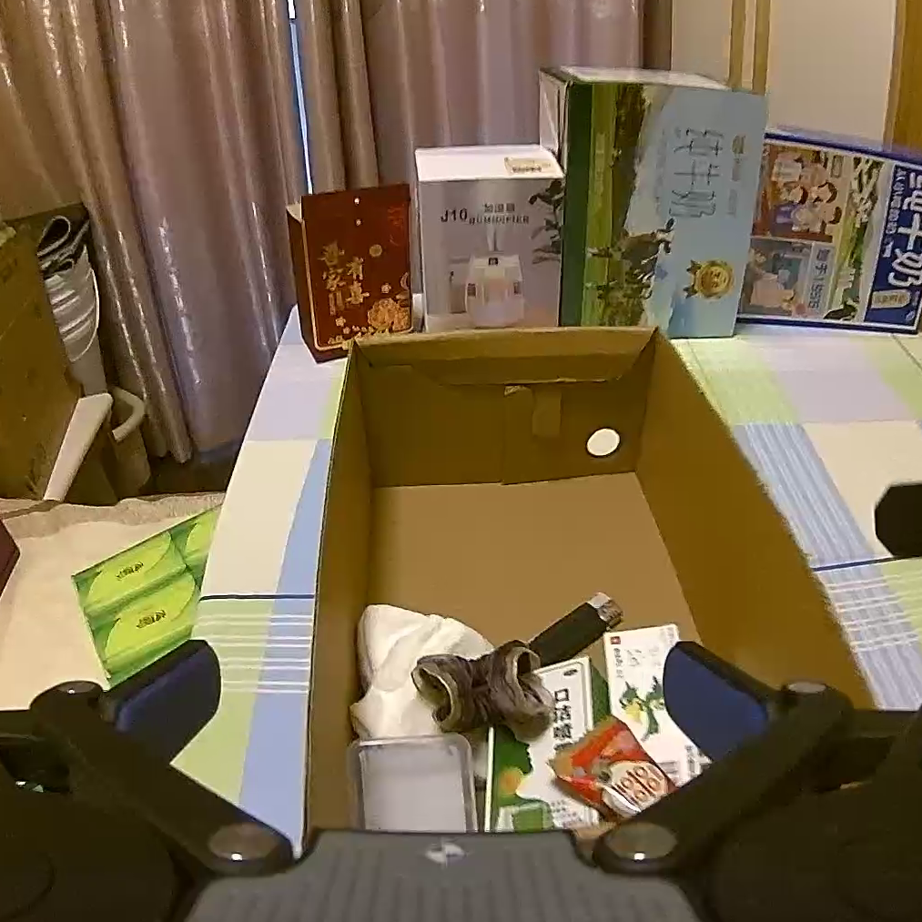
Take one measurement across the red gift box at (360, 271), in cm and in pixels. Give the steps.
Real size: about 11.3 cm
Edges: (294, 278), (410, 267)
Size in pixels = sqrt((410 - 294)^2 + (278 - 267)^2) = 117 px
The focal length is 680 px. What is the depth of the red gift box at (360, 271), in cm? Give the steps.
Depth = focal length * real size / size in pixels = 680 * 11.3 / 117 = 65.7 cm
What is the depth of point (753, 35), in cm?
87.3
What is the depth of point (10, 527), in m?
0.909
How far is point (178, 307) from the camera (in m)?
1.548
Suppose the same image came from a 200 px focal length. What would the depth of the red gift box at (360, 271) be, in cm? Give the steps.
Depth = focal length * real size / size in pixels = 200 * 11.3 / 117 = 19.3 cm
